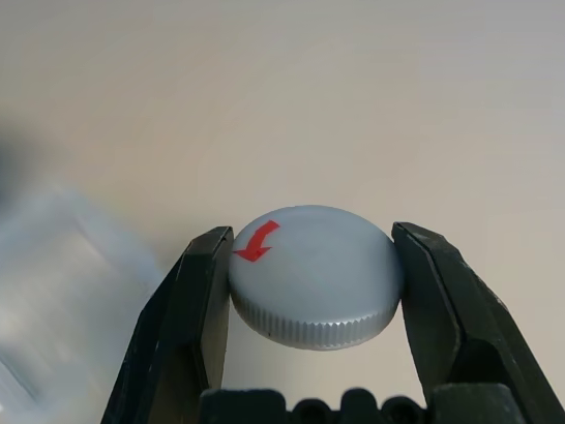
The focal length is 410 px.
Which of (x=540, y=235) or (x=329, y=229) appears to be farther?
(x=540, y=235)

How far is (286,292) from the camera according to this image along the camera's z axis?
10.5cm

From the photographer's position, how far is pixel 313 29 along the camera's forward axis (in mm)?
533

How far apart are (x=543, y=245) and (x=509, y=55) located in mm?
306

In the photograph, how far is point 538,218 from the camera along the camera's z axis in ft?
1.14

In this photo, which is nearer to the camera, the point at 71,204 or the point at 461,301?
the point at 461,301

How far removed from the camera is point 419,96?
0.45 meters

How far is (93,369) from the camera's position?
24.6 cm

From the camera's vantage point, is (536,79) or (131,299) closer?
(131,299)

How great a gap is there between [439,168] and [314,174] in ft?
0.39

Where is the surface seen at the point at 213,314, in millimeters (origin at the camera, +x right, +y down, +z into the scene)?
(-16, 24, 93)

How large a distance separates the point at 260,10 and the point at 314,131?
0.26 meters

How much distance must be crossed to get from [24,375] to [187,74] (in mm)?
332

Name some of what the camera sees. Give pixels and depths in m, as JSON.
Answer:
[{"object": "flat round grey cap", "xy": [314, 274], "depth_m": 0.109}]

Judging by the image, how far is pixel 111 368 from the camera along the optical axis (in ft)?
0.81

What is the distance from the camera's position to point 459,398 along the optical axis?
6.0cm

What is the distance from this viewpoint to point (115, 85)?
0.43 metres

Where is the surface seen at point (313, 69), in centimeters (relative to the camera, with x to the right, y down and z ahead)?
(3.5, -16.5, 47.1)
